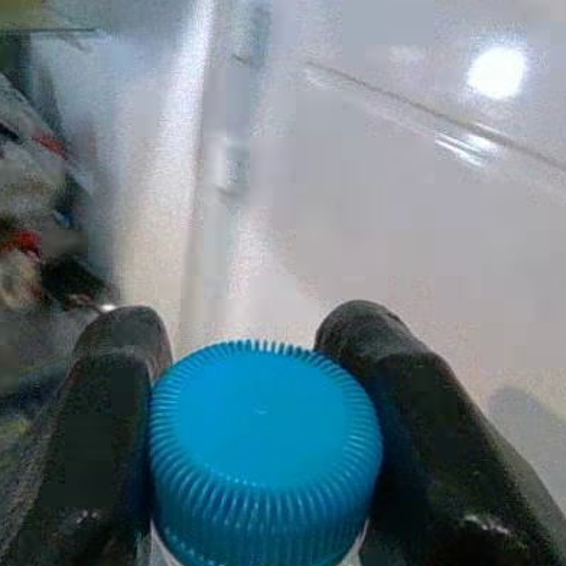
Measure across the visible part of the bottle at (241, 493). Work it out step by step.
True size ≈ 2.5 cm
Edge pixels: (153, 493), (371, 495)
Size in pixels = √((371 − 153)² + (495 − 493)²) = 218 px
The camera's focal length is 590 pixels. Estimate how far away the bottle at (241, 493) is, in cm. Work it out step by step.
Distance = focal length × true size / size in pixels = 590 × 2.5 / 218 = 6.8 cm
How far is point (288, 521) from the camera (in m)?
0.063
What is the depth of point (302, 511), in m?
0.063
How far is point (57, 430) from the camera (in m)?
0.064
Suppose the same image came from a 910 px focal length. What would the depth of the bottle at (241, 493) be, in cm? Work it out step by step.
Distance = focal length × true size / size in pixels = 910 × 2.5 / 218 = 10.4 cm
